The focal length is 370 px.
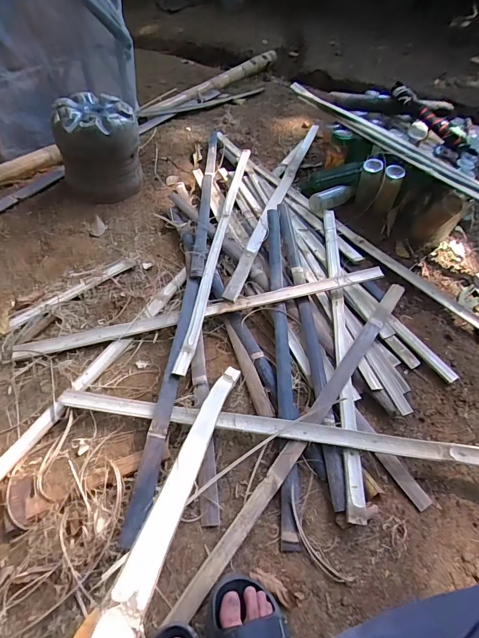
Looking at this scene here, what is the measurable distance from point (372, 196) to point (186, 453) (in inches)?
39.38

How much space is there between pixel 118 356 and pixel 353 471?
1.752 feet

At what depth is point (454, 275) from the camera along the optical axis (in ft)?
3.723

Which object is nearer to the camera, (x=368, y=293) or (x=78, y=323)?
(x=78, y=323)

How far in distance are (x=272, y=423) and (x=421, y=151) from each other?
40.94 inches

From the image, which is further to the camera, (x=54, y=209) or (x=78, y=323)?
(x=54, y=209)

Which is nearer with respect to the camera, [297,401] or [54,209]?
[297,401]

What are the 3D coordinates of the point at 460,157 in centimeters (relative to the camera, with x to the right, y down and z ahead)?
(73.0, -53.4, 123.2)

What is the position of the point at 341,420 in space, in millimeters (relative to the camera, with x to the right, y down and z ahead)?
(210, 208, 768)

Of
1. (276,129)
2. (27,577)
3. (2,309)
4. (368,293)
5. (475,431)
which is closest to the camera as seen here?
(27,577)

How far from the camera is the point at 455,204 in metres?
1.075

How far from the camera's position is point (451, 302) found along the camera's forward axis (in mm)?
1045

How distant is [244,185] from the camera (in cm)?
124.6

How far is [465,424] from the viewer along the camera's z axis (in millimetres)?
810

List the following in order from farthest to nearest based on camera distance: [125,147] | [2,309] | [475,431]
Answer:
[125,147], [2,309], [475,431]

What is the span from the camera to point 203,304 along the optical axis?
90.1 centimetres

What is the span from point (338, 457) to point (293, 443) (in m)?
0.089

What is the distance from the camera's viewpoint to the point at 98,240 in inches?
42.90

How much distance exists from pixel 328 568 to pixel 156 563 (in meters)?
0.401

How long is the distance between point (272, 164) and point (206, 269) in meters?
0.717

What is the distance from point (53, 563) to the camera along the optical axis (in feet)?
1.829

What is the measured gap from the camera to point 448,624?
0.448 meters

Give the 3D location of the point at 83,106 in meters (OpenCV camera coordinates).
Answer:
(-0.453, -0.620, 1.086)
